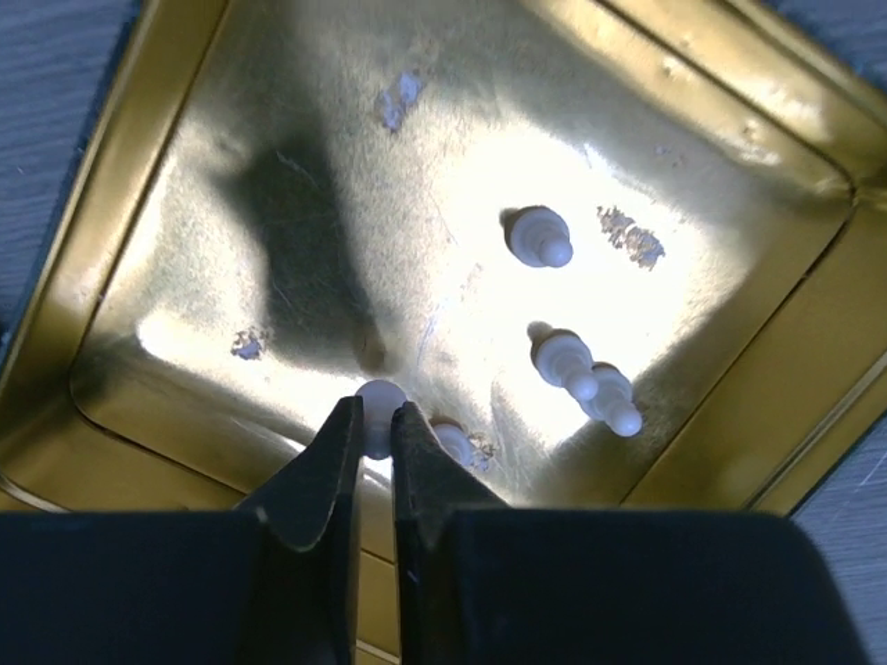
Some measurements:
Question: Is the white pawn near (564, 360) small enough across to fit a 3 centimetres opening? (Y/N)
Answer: Y

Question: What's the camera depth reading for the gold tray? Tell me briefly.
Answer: The camera sees the gold tray at a depth of 15.5 centimetres.

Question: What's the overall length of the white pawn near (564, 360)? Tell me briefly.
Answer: The physical length of the white pawn near (564, 360) comes to roughly 2.0 centimetres.

